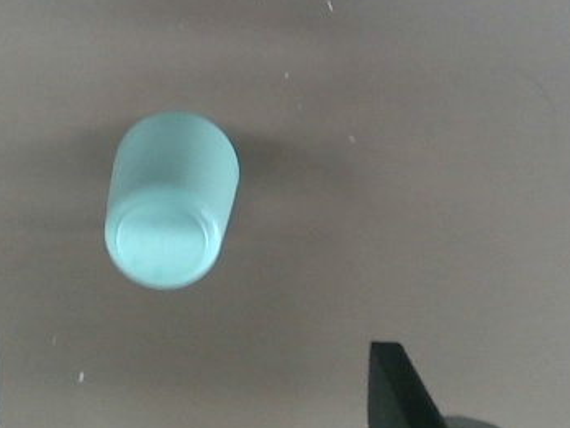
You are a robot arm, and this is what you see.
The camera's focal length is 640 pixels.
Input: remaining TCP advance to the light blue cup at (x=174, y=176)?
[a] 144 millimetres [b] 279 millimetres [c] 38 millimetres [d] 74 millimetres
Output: a
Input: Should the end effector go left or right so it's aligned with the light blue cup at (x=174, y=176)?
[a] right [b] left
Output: b
